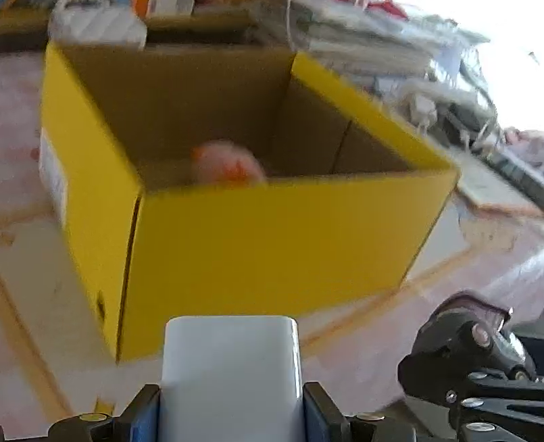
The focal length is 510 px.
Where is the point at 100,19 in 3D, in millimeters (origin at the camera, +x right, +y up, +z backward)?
(-230, 283, -631)

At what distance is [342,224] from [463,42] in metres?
1.458

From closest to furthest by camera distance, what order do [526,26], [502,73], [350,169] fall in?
1. [350,169]
2. [502,73]
3. [526,26]

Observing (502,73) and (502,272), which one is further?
(502,73)

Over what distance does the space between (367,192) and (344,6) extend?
0.654 metres

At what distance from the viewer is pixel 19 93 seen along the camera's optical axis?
0.516 metres

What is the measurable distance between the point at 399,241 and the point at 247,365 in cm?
24.5

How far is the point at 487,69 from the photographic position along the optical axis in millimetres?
1582

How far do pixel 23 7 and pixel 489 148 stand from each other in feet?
2.455

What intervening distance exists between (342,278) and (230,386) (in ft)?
0.739

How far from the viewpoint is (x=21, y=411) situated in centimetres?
22.9

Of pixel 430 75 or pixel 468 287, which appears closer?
pixel 468 287

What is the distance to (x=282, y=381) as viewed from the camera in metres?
0.127

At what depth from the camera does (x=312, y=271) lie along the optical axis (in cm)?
31.9

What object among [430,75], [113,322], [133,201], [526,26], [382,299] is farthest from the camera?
[526,26]

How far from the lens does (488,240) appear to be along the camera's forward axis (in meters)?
0.542

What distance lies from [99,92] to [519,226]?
519mm

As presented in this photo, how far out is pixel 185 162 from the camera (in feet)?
1.559

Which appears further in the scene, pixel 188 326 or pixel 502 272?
pixel 502 272

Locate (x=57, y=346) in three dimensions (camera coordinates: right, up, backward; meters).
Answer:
(-0.125, -0.072, -0.270)

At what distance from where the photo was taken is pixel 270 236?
275 millimetres

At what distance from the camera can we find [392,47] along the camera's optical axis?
780mm

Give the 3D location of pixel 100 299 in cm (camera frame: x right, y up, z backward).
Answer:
(-10.1, -4.5, -28.3)
